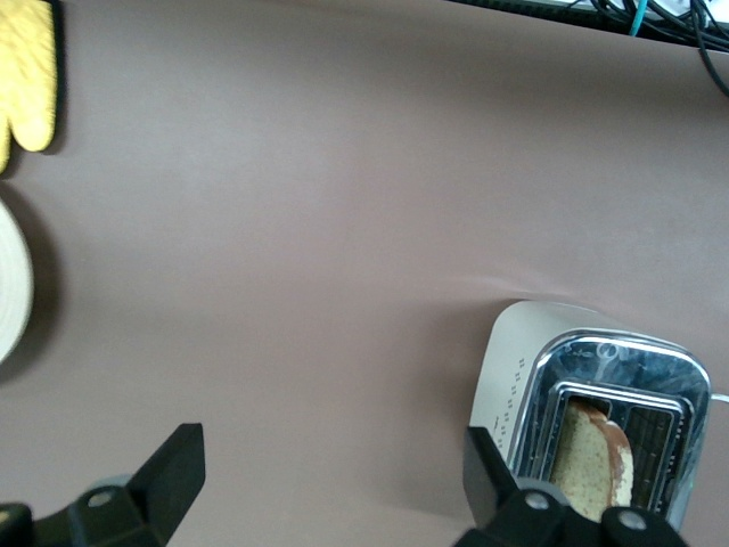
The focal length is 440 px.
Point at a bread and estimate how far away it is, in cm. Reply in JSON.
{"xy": [594, 460], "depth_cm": 34.9}
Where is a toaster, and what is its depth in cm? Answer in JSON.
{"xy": [553, 353], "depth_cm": 36.1}
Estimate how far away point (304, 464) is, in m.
0.570
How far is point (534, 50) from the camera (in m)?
0.506
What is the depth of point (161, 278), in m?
0.553
